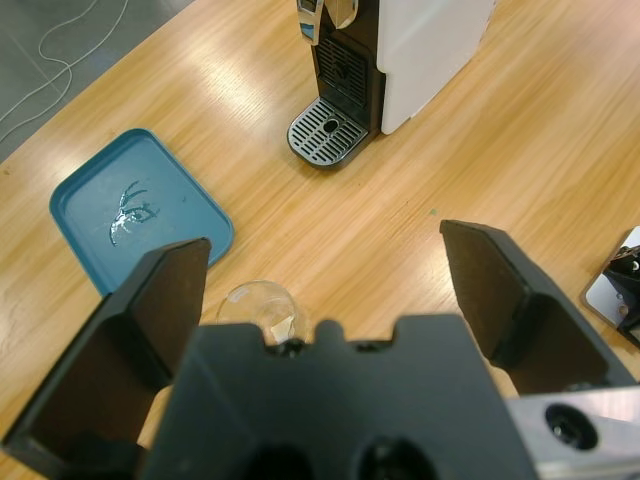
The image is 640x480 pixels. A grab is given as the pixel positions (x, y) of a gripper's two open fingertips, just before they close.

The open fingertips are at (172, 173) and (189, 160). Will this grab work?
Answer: Yes

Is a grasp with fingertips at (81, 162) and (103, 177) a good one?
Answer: Yes

